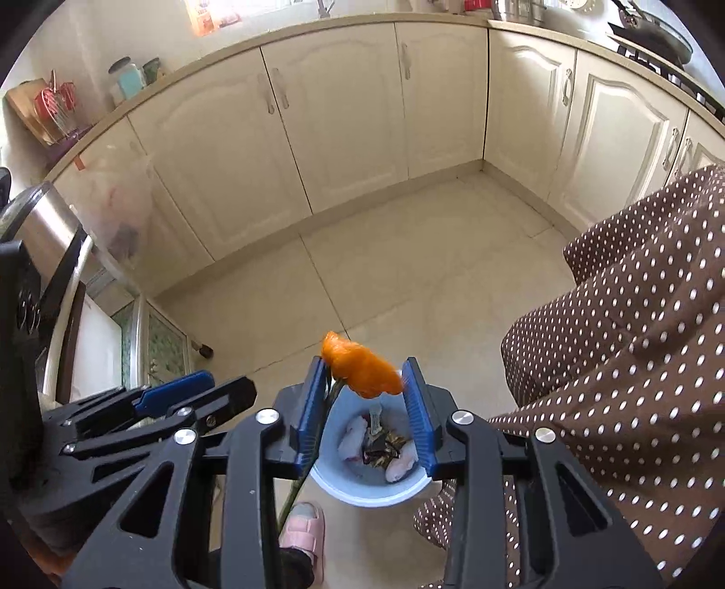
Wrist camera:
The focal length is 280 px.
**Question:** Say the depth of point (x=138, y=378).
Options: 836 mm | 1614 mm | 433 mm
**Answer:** 433 mm

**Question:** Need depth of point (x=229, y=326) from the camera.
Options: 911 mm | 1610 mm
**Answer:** 911 mm

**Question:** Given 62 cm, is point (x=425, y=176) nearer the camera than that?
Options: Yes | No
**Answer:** No

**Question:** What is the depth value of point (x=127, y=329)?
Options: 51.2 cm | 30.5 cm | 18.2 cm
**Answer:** 51.2 cm

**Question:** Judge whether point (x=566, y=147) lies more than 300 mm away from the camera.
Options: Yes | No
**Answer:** Yes

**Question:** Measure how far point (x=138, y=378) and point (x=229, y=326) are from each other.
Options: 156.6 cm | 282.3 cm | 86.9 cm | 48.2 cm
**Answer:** 48.2 cm

